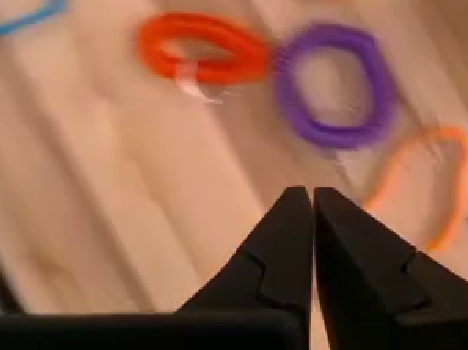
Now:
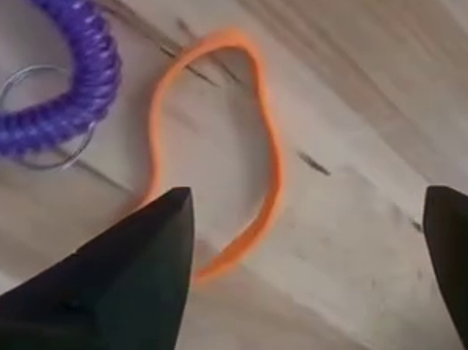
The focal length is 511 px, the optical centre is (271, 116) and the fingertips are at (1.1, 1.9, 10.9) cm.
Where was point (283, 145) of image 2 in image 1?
[460, 210]
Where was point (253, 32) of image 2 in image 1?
out of view
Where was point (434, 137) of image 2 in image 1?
out of view
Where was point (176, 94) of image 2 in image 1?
[411, 153]
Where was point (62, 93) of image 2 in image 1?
[353, 125]
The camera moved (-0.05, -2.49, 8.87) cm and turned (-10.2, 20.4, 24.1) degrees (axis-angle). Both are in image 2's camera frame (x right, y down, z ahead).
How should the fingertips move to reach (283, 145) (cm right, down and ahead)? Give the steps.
In image 1: (460, 210)
Lens distortion: small
Without the rotation = (460, 210) rotated by (10.2, -20.4, -24.1) degrees = (276, 74)
Parallax in y = 74 − 145 = -71 px
Pixels from centre = 74 − 116 = -42 px
Depth = (focal length × move down − pixels from centre × move ahead) / parallax = (511 × (-2.49) − (-42) × 8.87) / (-71) = (-1272.39 − (-372.54)) / (-71) = -899.85 / (-71) = 12.7 cm
Right of the camera = (x − centre x) × depth / focal length = (283 − 271) × 12.7 / 511 = 0.3 cm
Down from the camera = (y − centre y) × depth / focal length = (145 − 116) × 12.7 / 511 = 0.7 cm
Offset = (right, down, depth) − fingertips = (0.3, 0.7, 12.7) − (1.1, 1.9, 10.9) = (-0.8, -1.2, 1.8) cm
Between the fingers? no
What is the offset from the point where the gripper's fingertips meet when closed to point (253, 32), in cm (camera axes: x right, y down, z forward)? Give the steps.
In image 1: out of view, so can't triangulate
Depth by eye ≈ 11.4 cm
Right of the camera = (x − centre x) × depth / focal length = (253 − 271) × 11.4 / 511 = -0.4 cm
Down from the camera = (y − centre y) × depth / focal length = (32 − 116) × 11.4 / 511 = -1.9 cm
Offset = (right, down, depth) − fingertips = (-0.4, -1.9, 11.4) − (1.1, 1.9, 10.9) = (-1.5, -3.8, 0.5) cm
Between the fingers? no
